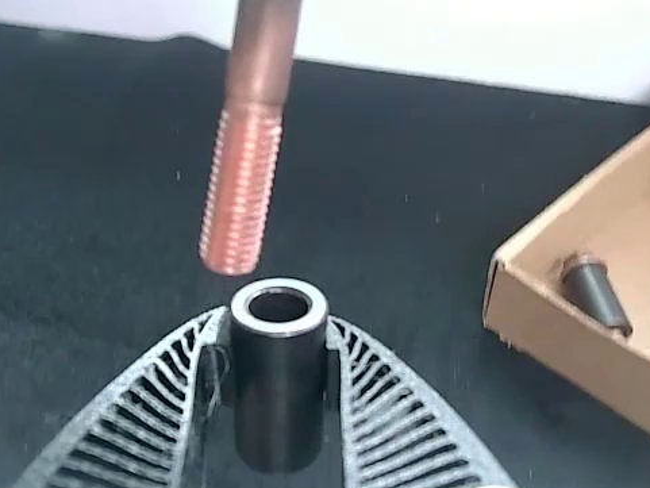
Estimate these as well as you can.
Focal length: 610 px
Does the surface at <519, 173> appear closer to the camera than the black sleeve located at <280, 387> in this picture?
nope
Estimate the camera's range to the surface at <368, 125>. Give it in millimetres. Answer in a sentence.
The surface at <368, 125> sits about 437 mm away.
which one closer to camera, the surface at <631, 35> or the surface at <277, 354>? Answer in a sentence.
That would be the surface at <277, 354>.
I want to know how far the surface at <639, 123> is from the camera. Give it in millimetres. Tell me briefly.
418 mm or so.
How far off is the surface at <593, 64> from whoever took this picture in millimetres? Answer in a sentence.
It's 427 mm away.
does the surface at <15, 133> sit further than 340 mm away from the lens
yep
dist the black sleeve located at <280, 387> to the surface at <368, 125> in millimetres? Tell me briefly.
Just about 339 mm.
What's the distance between the surface at <15, 133> and the surface at <277, 354> in millimetres? Tell me briefly.
Estimated: 405 mm.
